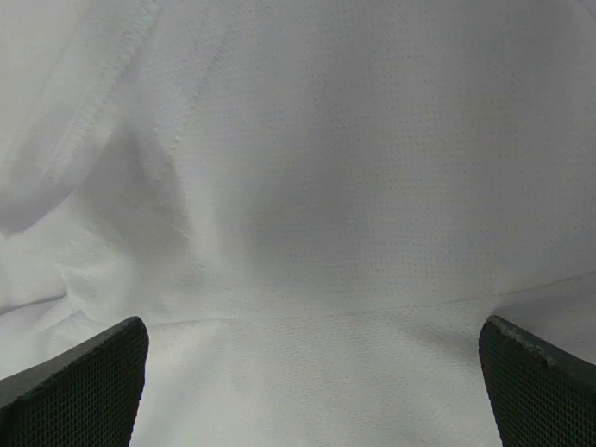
the white cloth at pixel (x=350, y=152) separation from fingertips ... 0.046 m
